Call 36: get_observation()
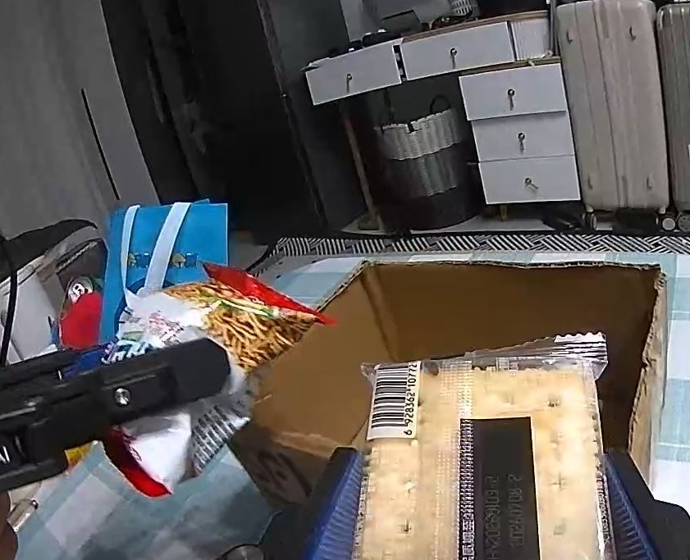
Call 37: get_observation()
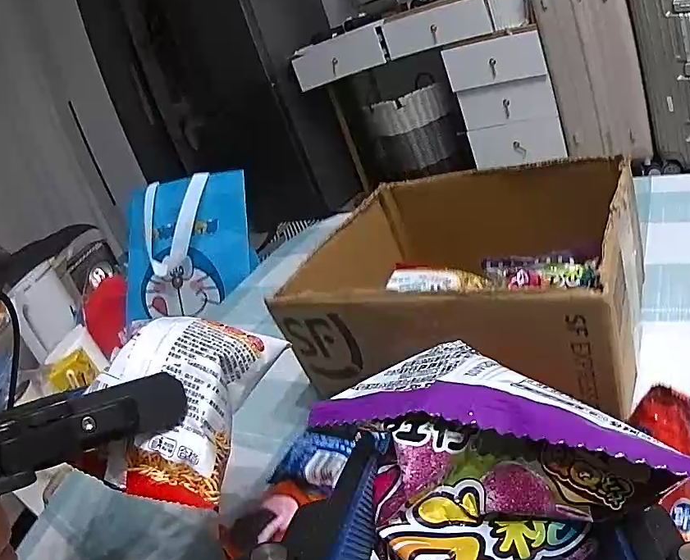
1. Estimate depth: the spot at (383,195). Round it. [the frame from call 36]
Looks like 2.3 m.
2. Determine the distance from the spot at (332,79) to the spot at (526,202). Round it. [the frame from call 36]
Around 1.0 m.
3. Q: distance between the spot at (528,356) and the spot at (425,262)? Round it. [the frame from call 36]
roughly 0.2 m
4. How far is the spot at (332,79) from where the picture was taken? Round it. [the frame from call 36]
It's about 2.0 m away.
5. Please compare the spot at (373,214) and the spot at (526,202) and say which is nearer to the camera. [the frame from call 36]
Looks like the spot at (526,202).
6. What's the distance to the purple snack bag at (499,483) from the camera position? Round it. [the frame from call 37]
0.1 m.
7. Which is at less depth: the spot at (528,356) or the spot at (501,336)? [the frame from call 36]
The spot at (528,356) is closer.
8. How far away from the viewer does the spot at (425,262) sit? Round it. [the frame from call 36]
Depth: 0.3 m.
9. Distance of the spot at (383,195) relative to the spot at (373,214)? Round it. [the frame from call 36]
They're about 0.1 m apart.
